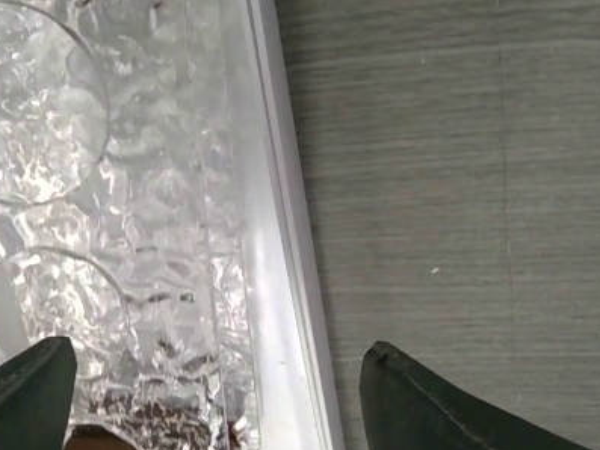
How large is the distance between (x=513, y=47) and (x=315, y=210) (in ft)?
0.23

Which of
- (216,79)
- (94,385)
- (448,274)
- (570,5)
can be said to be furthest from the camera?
(448,274)

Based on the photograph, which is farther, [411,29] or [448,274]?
[448,274]

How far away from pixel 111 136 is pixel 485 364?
15.2cm

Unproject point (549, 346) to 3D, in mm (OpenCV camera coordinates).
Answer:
(81, 40, 221)

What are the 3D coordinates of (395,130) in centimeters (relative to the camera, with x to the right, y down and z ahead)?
(2.7, -2.7, 19.8)

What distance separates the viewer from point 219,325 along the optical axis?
5.61 inches

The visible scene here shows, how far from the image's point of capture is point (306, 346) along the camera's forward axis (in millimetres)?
217

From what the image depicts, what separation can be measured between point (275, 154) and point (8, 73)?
3.43 inches

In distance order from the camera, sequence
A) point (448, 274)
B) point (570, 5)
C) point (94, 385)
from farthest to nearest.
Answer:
1. point (448, 274)
2. point (570, 5)
3. point (94, 385)

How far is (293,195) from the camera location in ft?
0.66

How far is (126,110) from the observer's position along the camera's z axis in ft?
0.42

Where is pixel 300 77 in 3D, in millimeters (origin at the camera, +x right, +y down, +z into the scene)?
(-1, -42, 193)

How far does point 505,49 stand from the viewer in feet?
0.62

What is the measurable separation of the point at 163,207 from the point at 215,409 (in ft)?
0.16

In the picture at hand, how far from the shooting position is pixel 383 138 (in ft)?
0.65

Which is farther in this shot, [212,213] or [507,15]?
[507,15]

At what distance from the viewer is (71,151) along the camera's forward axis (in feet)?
0.43

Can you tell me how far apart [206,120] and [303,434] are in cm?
14.2

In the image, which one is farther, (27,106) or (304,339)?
(304,339)

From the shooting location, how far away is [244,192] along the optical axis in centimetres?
20.0

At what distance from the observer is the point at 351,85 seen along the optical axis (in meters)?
0.19

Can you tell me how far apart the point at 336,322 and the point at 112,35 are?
129mm
